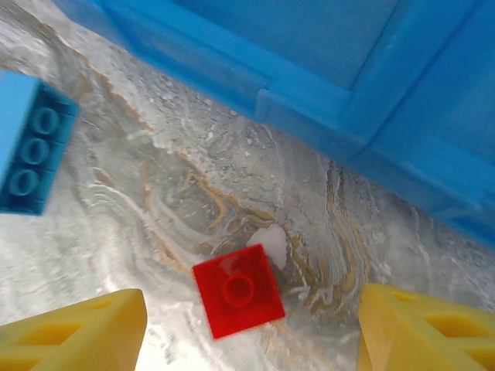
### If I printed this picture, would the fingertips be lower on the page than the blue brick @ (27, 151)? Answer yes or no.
Yes

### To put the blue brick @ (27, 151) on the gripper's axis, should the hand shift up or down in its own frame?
up

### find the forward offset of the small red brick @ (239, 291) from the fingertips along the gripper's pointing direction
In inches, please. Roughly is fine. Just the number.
1

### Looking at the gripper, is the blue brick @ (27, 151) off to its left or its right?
left

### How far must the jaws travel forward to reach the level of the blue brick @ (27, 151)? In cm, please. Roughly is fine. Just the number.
7

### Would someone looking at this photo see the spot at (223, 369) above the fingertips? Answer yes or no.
No

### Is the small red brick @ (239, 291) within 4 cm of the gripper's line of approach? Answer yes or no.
Yes

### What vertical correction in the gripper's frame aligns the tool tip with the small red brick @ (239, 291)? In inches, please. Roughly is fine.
down: 1

